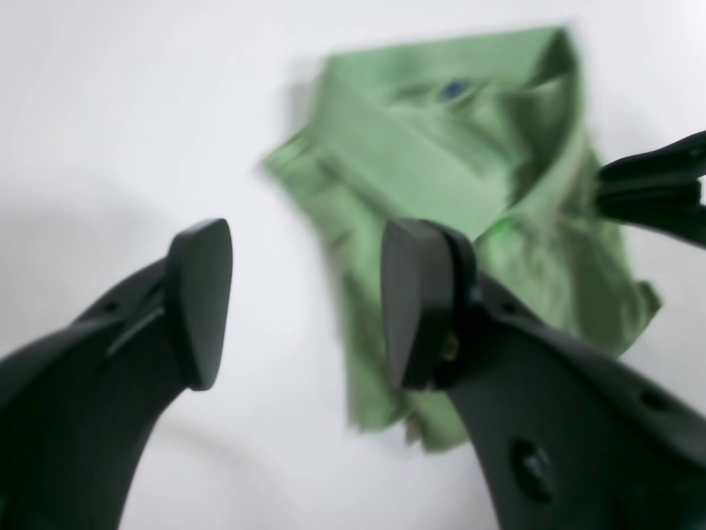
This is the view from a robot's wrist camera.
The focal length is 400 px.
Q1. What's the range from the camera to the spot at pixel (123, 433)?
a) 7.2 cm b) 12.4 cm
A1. a)

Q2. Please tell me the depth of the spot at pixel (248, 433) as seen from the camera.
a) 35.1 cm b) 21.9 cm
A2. b)

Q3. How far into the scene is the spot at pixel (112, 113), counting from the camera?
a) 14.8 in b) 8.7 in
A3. b)

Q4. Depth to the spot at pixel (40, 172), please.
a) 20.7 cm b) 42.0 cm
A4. a)

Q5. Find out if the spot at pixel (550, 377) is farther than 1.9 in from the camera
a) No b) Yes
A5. b)

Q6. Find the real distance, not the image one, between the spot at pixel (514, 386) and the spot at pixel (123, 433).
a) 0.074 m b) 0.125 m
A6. a)

